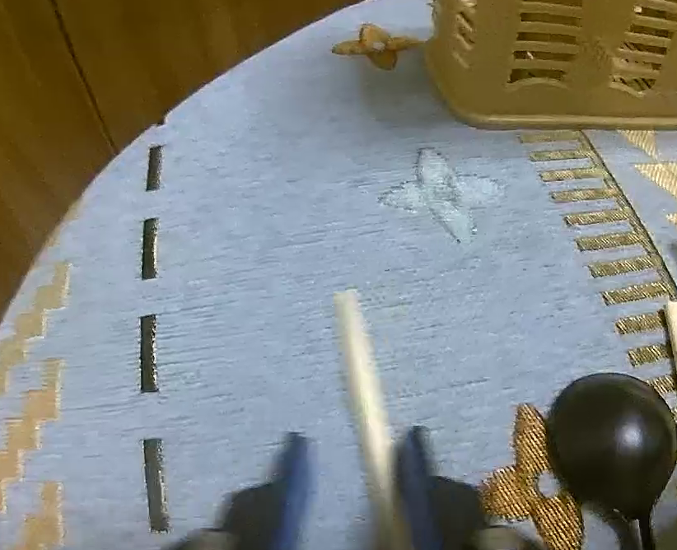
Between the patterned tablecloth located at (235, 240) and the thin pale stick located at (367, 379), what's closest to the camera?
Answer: the thin pale stick
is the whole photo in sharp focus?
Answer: no, the gripper tips at the bottom look blurry while the cloth is clearer.
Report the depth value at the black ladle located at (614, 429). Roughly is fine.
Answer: 115 mm
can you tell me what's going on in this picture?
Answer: a gripper is reaching over a round table with a patterned cloth, where there's a thin pale stick, a dark rounded utensil and a plastic basket.
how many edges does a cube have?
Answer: twelve edges
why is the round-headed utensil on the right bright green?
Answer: it isn't green, it's black or very dark.
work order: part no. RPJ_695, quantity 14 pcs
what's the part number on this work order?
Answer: RPJ_695
